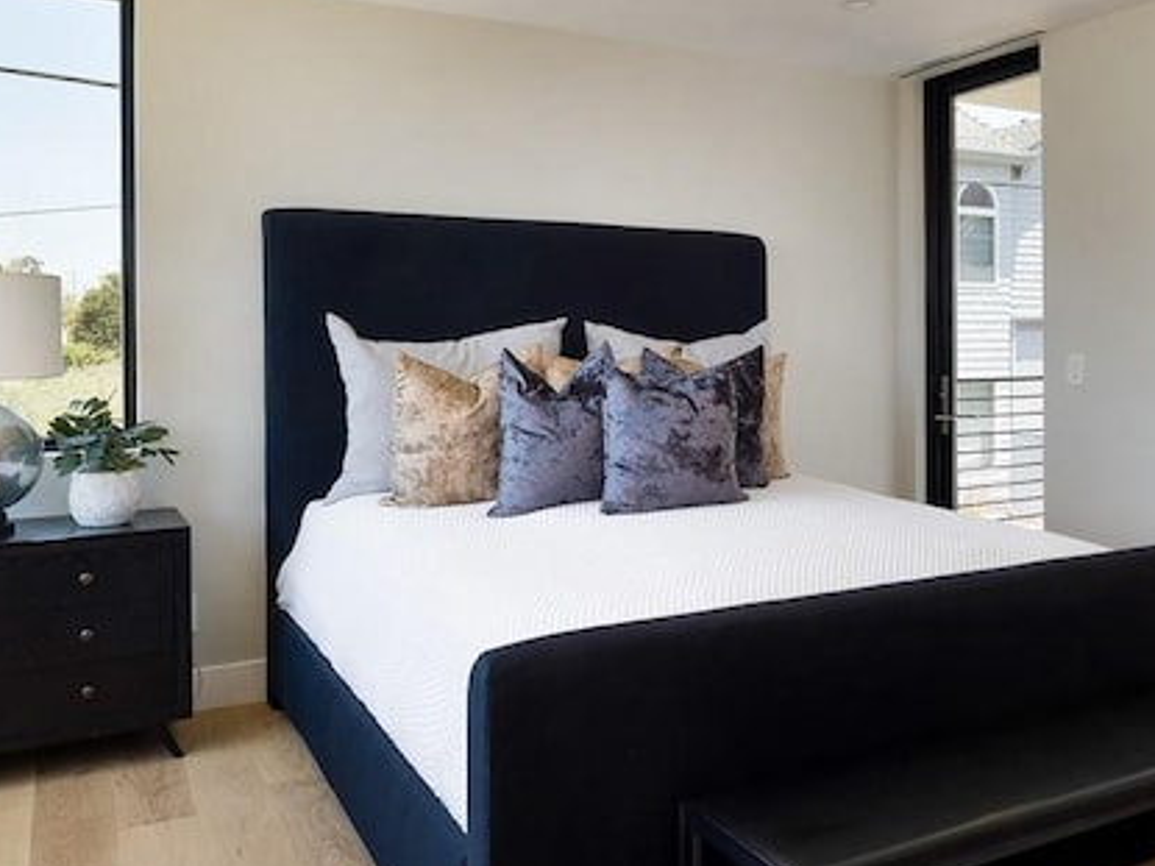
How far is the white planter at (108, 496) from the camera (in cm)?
302.1
